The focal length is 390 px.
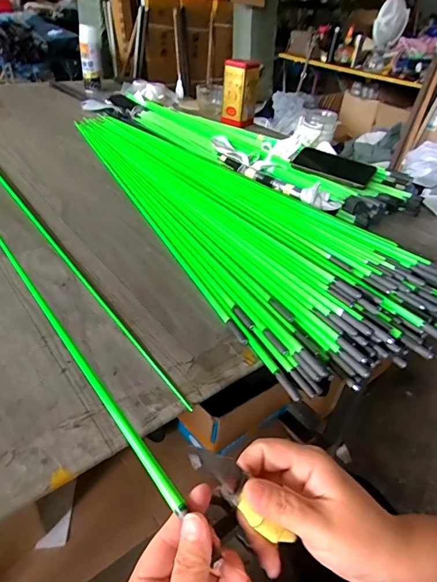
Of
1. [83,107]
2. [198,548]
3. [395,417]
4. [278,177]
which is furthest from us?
[395,417]

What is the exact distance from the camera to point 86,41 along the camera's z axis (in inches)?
48.40

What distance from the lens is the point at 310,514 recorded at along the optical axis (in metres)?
0.239

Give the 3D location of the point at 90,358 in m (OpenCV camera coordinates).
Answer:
(-0.138, 0.073, 0.422)

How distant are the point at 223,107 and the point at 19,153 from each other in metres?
0.585

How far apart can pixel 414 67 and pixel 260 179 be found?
1.482 m

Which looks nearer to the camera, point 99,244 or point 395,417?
point 99,244

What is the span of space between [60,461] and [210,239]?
38.2 cm

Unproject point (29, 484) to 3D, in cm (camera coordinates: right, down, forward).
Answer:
(-15.2, 15.5, 31.5)

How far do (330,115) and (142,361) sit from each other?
2.571ft

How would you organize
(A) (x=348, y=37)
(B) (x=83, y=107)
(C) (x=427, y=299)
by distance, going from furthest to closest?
(A) (x=348, y=37), (B) (x=83, y=107), (C) (x=427, y=299)

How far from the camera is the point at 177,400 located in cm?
39.1

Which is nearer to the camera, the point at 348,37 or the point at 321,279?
the point at 321,279

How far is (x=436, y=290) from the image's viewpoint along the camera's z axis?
1.674 ft

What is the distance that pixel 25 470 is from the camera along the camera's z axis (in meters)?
0.323

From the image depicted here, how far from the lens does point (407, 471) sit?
119.3 cm

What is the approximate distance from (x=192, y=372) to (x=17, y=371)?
178 mm

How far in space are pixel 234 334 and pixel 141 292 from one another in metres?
0.143

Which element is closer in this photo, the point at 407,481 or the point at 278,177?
the point at 278,177

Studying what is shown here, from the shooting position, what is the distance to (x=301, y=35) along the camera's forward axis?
2.177 m

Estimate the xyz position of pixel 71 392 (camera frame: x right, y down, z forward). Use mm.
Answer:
(-146, 102, 390)

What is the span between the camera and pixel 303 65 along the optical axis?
232.1cm

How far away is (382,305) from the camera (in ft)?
1.559
